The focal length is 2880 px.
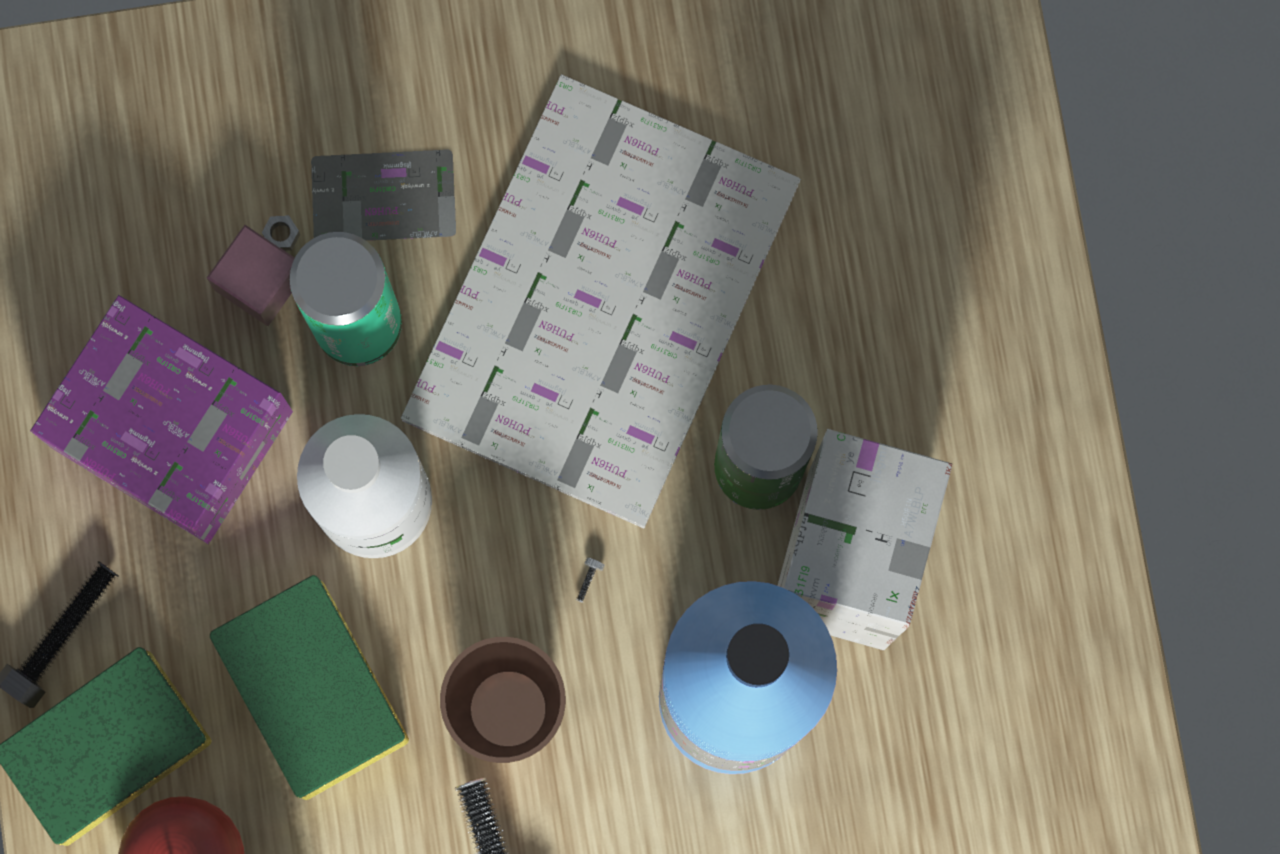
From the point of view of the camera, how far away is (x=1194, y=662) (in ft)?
8.189

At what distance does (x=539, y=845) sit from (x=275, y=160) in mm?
442

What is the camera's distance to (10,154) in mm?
1746

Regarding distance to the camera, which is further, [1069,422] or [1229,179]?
[1229,179]

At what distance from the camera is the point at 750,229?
1.731m

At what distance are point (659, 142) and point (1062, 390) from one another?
11.21 inches

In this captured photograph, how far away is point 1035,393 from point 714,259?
0.209m

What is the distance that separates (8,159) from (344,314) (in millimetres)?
284

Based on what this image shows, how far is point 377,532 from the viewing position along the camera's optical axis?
5.262 ft

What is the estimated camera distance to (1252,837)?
247.2 cm

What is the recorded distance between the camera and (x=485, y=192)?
1744mm

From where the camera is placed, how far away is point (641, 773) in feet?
5.537

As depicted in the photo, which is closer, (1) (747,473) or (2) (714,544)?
(1) (747,473)

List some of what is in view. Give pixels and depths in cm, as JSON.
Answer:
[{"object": "box", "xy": [864, 536], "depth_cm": 155.4}]

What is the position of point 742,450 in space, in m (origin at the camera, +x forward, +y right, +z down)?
(1.584, 0.056, 0.013)

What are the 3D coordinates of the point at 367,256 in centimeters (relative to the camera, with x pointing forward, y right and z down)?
(160.0, -15.2, -9.5)

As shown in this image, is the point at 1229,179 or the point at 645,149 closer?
the point at 645,149

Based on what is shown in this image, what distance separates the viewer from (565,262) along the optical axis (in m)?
1.727
